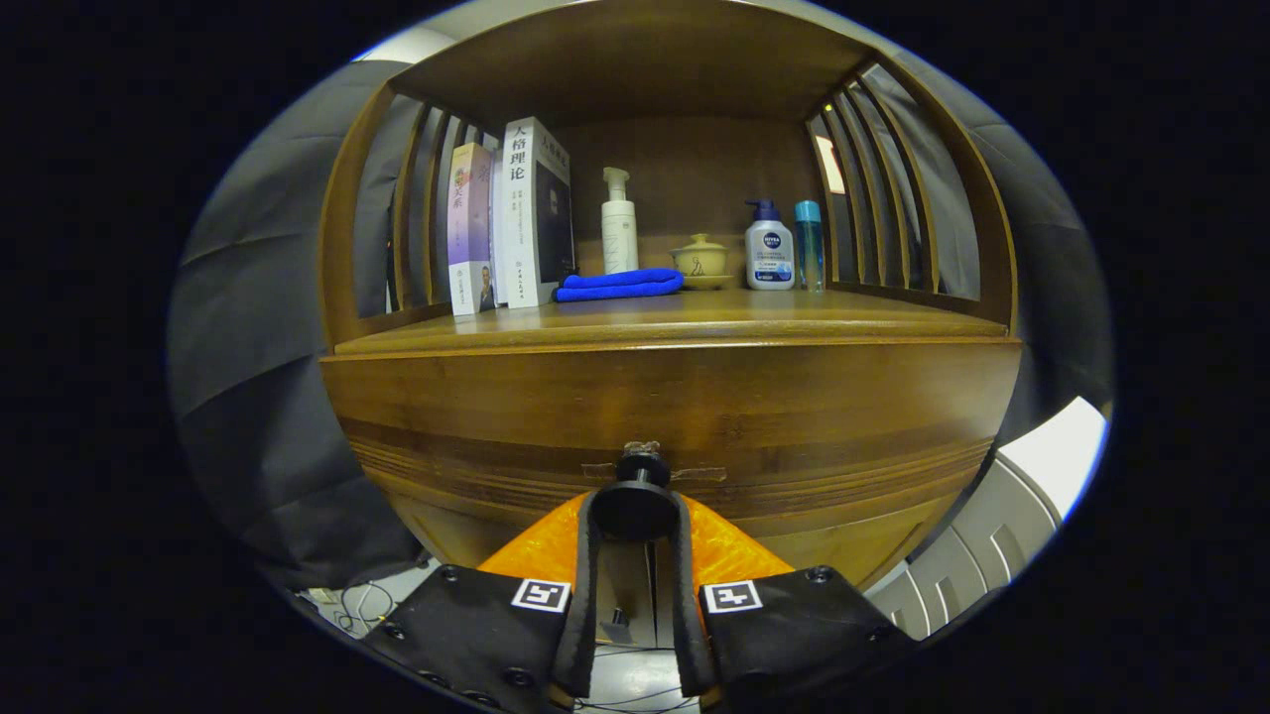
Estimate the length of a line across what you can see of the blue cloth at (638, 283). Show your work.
True span ~ 13.6 cm
Opposite edges: (558, 289), (683, 280)
Span in the image = sqrt((683 - 558)**2 + (289 - 280)**2) = 125 px
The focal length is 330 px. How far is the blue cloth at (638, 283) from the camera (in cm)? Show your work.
Depth = focal length * true span / span in the image = 330 * 13.6 / 125 = 35.9 cm
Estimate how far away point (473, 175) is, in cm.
26.7
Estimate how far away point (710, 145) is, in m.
0.402
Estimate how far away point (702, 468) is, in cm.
16.1
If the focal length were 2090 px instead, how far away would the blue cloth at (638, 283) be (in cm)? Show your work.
Depth = focal length * true span / span in the image = 2090 * 13.6 / 125 = 227.4 cm
